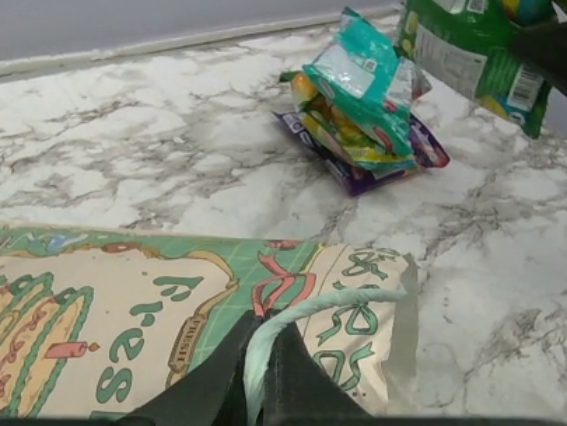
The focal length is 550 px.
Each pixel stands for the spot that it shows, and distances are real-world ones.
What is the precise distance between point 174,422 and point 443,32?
38.4 centimetres

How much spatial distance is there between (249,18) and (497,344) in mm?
546

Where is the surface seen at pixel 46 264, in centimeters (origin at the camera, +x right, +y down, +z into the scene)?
(-12.4, 2.7, 28.6)

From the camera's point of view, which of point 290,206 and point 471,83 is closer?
point 471,83

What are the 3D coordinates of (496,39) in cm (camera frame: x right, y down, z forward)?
(14.5, -11.8, 38.0)

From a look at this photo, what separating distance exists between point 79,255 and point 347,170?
0.36 m

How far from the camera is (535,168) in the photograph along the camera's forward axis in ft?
2.31

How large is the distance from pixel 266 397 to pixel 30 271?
239 millimetres

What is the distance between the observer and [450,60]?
1.336 feet

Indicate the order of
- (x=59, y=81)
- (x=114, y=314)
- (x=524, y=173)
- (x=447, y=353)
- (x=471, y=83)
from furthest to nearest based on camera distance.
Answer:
(x=524, y=173)
(x=59, y=81)
(x=447, y=353)
(x=471, y=83)
(x=114, y=314)

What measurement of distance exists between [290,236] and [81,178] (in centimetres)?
20.5

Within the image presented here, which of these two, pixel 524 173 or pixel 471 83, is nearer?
pixel 471 83

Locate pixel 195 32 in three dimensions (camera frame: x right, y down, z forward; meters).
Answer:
(-0.116, -0.235, 0.740)

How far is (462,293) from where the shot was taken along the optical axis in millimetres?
532

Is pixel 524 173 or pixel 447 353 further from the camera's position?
pixel 524 173

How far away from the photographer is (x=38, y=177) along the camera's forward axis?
514 millimetres

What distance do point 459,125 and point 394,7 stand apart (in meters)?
0.31

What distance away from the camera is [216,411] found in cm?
7.7

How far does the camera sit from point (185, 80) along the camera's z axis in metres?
0.66

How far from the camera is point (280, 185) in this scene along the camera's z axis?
577mm

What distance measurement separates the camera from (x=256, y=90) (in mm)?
683

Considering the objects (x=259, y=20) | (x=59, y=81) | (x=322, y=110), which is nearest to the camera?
(x=322, y=110)

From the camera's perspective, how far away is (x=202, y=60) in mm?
699
